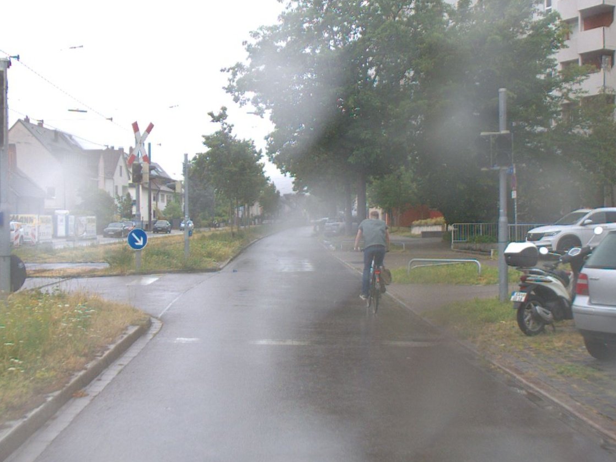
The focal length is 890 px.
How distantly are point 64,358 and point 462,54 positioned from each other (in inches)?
1323

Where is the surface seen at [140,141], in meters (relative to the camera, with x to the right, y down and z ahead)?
(-4.88, -2.50, 25.88)

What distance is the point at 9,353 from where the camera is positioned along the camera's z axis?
866cm

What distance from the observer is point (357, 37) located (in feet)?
159

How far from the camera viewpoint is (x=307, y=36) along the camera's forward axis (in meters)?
44.4

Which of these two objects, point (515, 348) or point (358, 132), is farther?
point (358, 132)

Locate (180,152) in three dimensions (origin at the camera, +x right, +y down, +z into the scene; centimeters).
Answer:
(-375, -220, 2604)

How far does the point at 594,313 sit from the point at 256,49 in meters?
33.7

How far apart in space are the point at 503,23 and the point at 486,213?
8.67 metres

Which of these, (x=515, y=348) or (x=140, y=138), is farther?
(x=140, y=138)

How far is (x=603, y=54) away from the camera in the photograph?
57.1 meters

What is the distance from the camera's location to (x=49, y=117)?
2524cm

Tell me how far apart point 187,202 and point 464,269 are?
11.6m

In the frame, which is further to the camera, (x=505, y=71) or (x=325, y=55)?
(x=505, y=71)

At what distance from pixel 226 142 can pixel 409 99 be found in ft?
45.5

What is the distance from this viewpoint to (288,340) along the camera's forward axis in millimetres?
11706

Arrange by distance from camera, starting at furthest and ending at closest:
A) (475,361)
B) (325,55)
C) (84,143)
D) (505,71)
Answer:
(505,71) → (325,55) → (84,143) → (475,361)

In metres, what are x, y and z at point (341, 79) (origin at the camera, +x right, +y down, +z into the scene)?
(1.58, -6.76, 41.63)

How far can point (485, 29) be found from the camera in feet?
139

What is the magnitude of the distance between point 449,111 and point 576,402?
37364 mm

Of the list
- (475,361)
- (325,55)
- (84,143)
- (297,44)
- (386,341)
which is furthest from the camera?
(297,44)

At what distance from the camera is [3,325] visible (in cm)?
877

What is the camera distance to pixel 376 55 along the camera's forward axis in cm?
4277
